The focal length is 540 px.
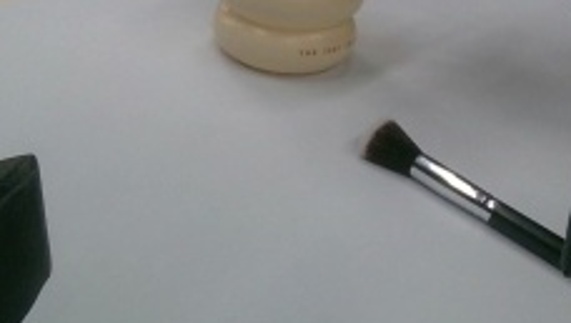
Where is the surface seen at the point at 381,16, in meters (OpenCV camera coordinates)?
(0.083, -0.126, 0.472)

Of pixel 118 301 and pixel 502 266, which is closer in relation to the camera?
pixel 118 301

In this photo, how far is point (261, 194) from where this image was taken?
0.263m

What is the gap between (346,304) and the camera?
218mm

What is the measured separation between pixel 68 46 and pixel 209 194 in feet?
0.578

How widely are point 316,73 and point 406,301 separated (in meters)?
0.188

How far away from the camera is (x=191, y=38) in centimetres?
39.0

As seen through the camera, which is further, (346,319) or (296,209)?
(296,209)

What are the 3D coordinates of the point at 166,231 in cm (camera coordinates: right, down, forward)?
(-5.2, 3.0, 23.4)

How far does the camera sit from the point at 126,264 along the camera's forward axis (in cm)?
21.7

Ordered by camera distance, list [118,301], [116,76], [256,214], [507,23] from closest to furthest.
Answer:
[118,301], [256,214], [116,76], [507,23]

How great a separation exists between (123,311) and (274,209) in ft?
0.280

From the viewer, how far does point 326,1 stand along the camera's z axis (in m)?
0.329

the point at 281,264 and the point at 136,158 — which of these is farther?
the point at 136,158

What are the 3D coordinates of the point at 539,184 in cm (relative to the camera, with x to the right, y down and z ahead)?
(13.6, 1.2, 30.2)

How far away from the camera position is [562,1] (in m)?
0.563

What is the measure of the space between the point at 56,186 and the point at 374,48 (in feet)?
0.860

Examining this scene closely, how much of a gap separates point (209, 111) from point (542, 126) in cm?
21.0

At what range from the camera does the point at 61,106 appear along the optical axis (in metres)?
0.298

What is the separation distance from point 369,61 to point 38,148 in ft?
0.775

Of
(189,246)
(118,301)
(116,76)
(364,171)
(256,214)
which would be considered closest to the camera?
(118,301)

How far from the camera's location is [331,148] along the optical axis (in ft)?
0.987

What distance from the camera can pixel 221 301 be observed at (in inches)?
8.25
